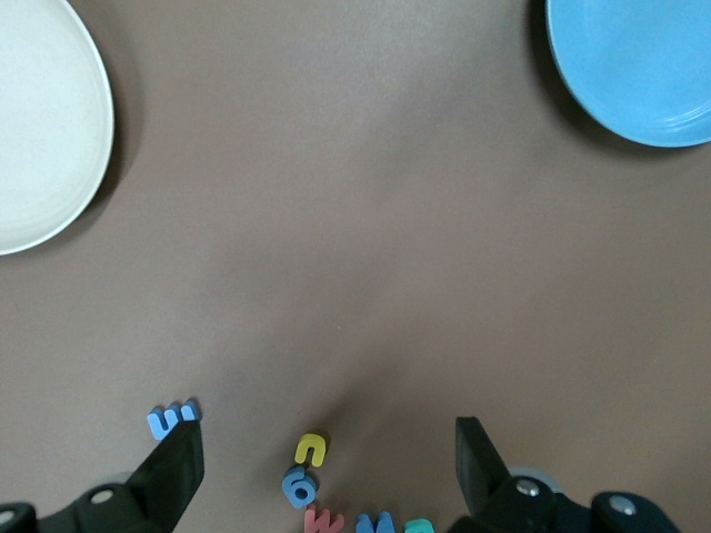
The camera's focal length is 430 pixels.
<question>To reach the cream plate at (44, 133) from the image centre, should the gripper move away from or towards the image's left edge?</question>
<answer>towards</answer>
<question>Moving the blue plate at (633, 66) the greatest distance sideways to touch a side border, which border, right or left, would it touch?</question>
<answer>left</answer>
